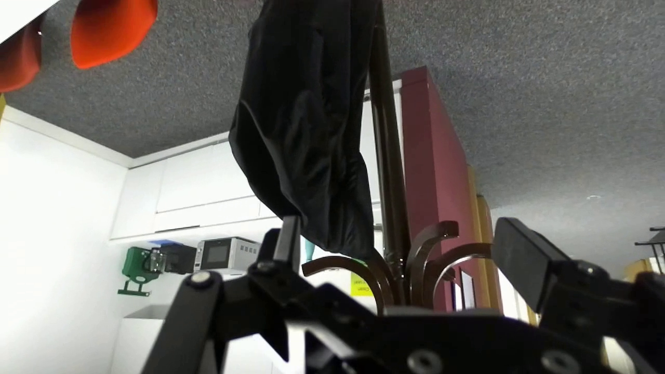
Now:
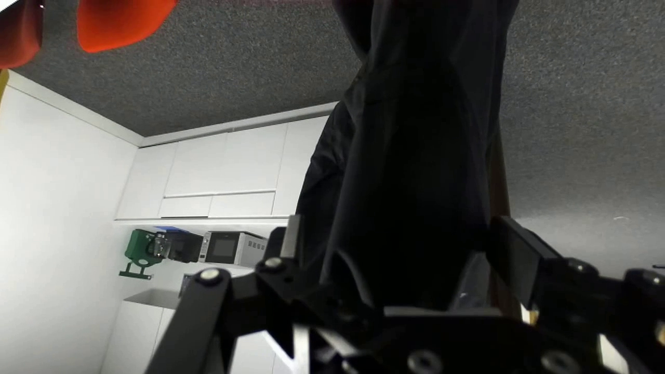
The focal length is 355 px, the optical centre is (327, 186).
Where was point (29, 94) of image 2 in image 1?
[20, 124]
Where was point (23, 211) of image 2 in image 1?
[20, 236]
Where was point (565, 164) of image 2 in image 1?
[530, 148]
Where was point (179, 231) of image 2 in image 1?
[173, 244]
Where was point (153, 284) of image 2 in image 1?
[151, 301]
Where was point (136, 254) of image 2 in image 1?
[133, 271]
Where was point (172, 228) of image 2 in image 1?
[166, 242]
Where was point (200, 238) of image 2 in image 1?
[194, 249]
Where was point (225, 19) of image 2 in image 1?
[201, 38]
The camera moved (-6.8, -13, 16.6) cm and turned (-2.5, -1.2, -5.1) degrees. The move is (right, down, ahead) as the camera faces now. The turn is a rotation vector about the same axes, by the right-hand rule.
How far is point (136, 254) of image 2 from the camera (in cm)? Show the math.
Same point in image 1: (133, 271)
Lens distortion: small
Corrected for the turn = (133, 271) rotated by (2.5, 1.2, 5.1) degrees = (138, 237)
Parallax in y = 237 - 254 = -17 px
Pixels from centre = 237 - 186 = 51 px
Depth = (focal length × move down - pixels from centre × move ahead) / parallax = (355 × (-13) - 51 × 16.6) / (-17) = (-4615 - 846.6) / (-17) = -5461.6 / (-17) = 321.3 cm
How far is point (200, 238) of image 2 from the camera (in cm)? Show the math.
Same point in image 1: (194, 249)
Lens distortion: small
Corrected for the turn = (194, 249) rotated by (2.5, 1.2, 5.1) degrees = (199, 221)
Parallax in y = 221 - 238 = -17 px
Pixels from centre = 221 - 186 = 35 px
Depth = (focal length × move down - pixels from centre × move ahead) / parallax = (355 × (-13) - 35 × 16.6) / (-17) = (-4615 - 581) / (-17) = -5196 / (-17) = 305.6 cm
